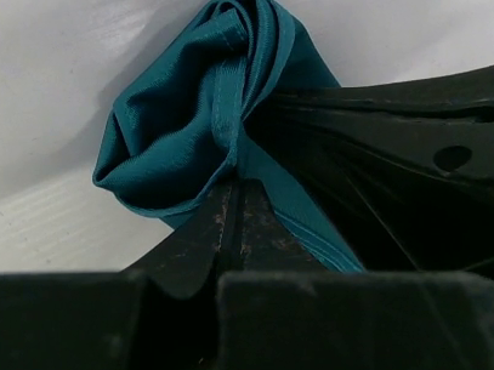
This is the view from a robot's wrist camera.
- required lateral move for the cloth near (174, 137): Left.
